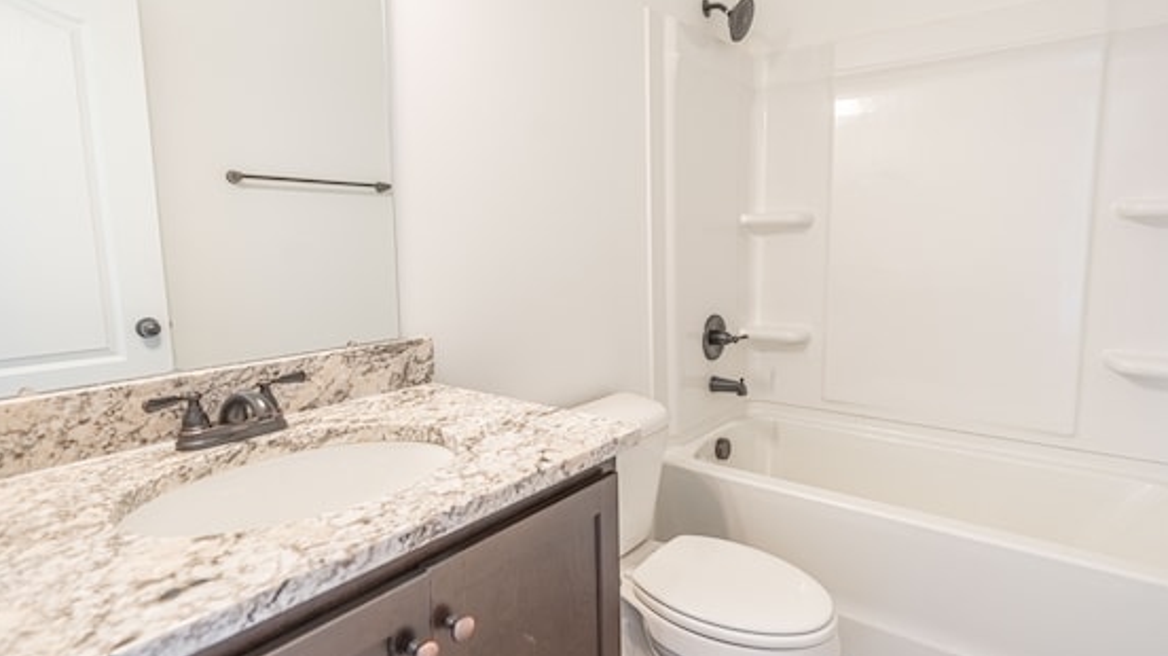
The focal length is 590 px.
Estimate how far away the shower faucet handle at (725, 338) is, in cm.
214.6
